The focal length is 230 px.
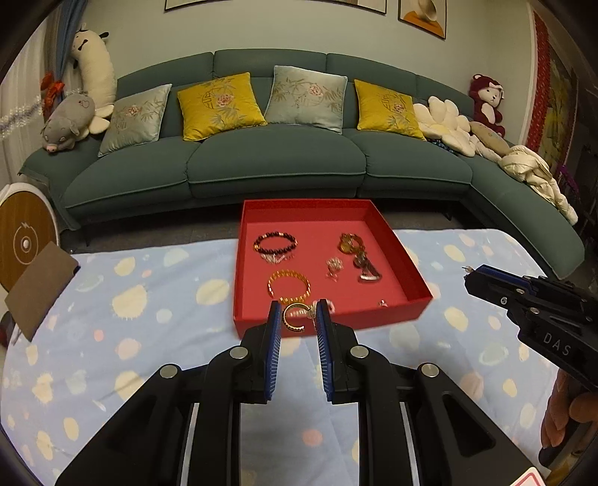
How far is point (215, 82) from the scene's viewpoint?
94.0 centimetres

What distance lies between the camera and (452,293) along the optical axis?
320mm

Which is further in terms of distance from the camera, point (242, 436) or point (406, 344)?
point (406, 344)

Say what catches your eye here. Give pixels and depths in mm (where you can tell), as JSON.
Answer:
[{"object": "gold bracelet", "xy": [288, 286]}, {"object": "gold hoop earring", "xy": [290, 317]}, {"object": "dark bead bracelet", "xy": [274, 241]}, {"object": "brown card", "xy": [40, 288]}, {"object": "red tray", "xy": [407, 262], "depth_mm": 312}, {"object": "table", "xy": [148, 317], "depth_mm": 259}]

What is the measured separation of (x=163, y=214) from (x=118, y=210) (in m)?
0.358

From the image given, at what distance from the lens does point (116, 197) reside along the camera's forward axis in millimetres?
703

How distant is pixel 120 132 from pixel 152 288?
1.135 meters

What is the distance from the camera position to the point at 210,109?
92.2 cm

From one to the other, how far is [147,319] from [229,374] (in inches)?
10.77

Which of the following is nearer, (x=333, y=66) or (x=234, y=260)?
(x=234, y=260)

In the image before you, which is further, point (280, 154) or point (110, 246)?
point (110, 246)

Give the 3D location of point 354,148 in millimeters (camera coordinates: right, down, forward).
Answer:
(229, -437, 895)

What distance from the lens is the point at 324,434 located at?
6.99 inches

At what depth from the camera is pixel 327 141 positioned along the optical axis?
901 millimetres

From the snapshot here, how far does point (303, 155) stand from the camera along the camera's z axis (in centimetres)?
82.8

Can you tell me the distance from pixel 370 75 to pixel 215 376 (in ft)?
5.543

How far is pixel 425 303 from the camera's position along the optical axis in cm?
25.9

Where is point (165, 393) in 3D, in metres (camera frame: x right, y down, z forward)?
(-0.041, 0.043, 0.052)
